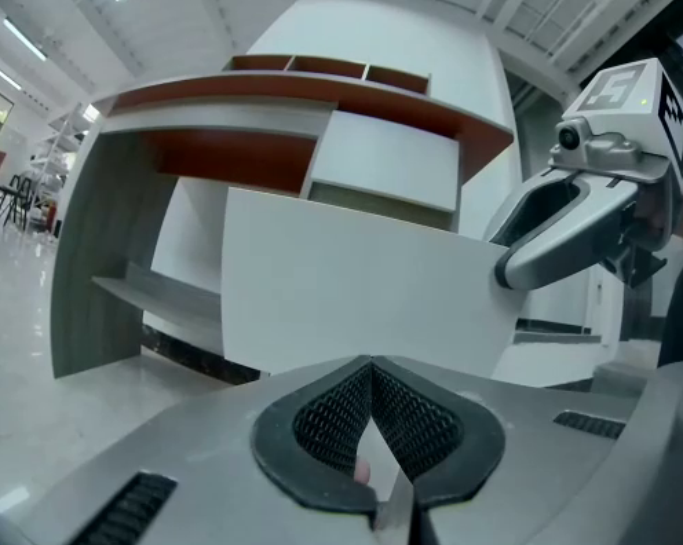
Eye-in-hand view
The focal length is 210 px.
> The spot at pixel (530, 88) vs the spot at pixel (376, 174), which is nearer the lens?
spot at pixel (376, 174)
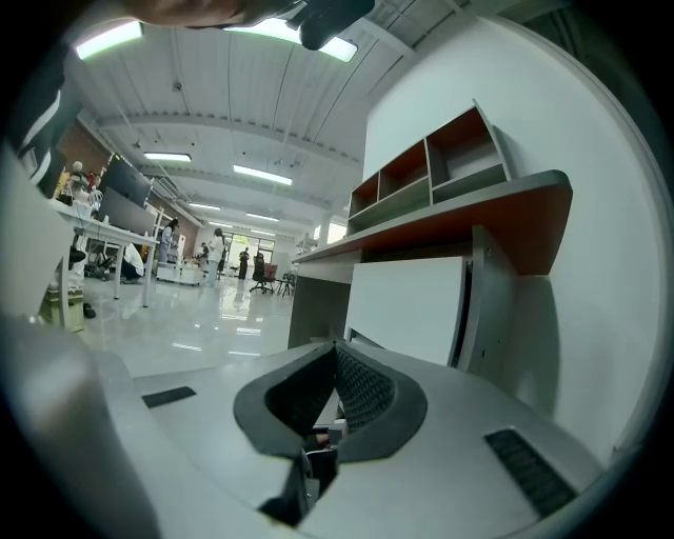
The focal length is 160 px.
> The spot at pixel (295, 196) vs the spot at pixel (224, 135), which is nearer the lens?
spot at pixel (224, 135)
